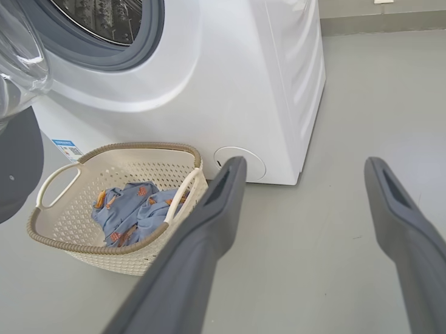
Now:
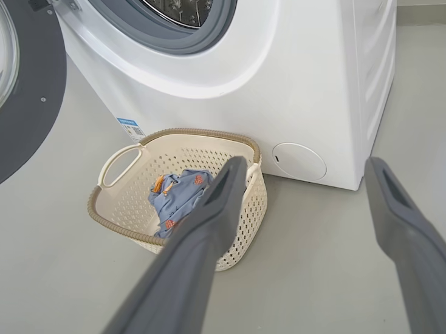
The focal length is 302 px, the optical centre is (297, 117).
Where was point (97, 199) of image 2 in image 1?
[37, 220]
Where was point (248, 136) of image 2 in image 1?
[188, 144]
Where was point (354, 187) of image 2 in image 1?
[293, 182]
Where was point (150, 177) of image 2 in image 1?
[92, 194]
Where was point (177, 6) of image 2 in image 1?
[109, 25]
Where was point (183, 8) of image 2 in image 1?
[115, 27]
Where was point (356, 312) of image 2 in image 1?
[296, 292]
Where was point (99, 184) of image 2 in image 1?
[37, 206]
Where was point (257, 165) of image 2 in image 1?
[198, 170]
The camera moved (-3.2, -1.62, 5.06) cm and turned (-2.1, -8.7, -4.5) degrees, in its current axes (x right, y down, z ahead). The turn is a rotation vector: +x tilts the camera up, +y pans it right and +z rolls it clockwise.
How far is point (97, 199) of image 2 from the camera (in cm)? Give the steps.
Match in image 1: (37, 220)
Lens distortion: too large to triangulate
Estimated depth ≈ 49.4 cm
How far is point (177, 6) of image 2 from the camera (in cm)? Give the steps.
Match in image 1: (109, 25)
Lens distortion: small
With the camera's turn undone = (109, 25) rotated by (2.1, 8.7, 4.5) degrees = (173, 8)
Disparity in x = 173 - 177 = -4 px, too small to triangulate
Estimated depth ≈ 53.7 cm
